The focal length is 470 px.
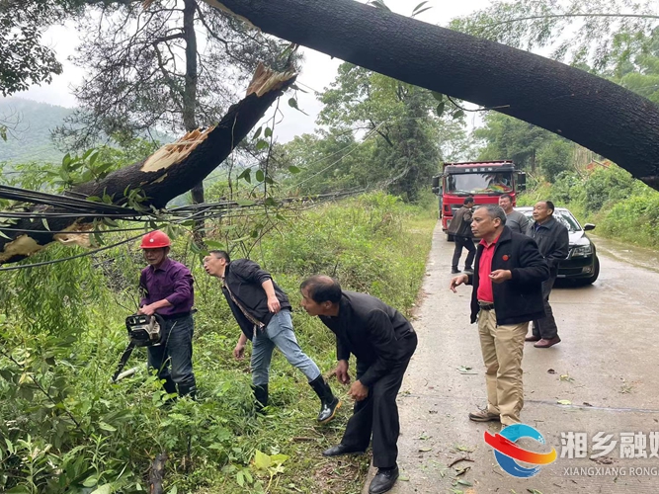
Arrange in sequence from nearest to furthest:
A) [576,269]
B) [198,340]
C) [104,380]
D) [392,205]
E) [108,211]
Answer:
1. [108,211]
2. [104,380]
3. [198,340]
4. [576,269]
5. [392,205]

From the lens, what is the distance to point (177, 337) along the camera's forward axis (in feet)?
12.8

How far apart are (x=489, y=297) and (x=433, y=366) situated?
172 centimetres

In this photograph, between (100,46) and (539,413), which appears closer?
(539,413)

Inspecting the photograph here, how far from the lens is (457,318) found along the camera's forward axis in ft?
22.6

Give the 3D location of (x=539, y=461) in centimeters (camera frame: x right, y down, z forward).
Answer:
(147, 150, 331)

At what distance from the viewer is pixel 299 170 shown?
2425 mm

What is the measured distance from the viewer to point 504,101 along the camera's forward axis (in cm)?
180

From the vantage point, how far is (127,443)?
3.16 meters

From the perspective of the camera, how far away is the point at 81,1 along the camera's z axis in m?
7.72

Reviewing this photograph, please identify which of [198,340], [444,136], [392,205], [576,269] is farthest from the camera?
[444,136]

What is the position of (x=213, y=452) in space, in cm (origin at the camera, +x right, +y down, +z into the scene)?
(-82, 146, 332)

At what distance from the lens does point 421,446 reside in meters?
3.53

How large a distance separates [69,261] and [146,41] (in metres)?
7.45

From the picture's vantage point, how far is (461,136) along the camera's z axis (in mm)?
53788

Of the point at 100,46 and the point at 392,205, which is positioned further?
the point at 392,205

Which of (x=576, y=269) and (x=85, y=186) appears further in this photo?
(x=576, y=269)

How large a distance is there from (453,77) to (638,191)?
66.7ft

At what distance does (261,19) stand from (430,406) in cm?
351

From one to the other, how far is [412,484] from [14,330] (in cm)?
262

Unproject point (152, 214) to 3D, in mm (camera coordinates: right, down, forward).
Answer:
(-856, -155, 2249)

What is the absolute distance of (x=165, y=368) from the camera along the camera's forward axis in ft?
13.4

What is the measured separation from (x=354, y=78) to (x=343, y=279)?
22.9 m
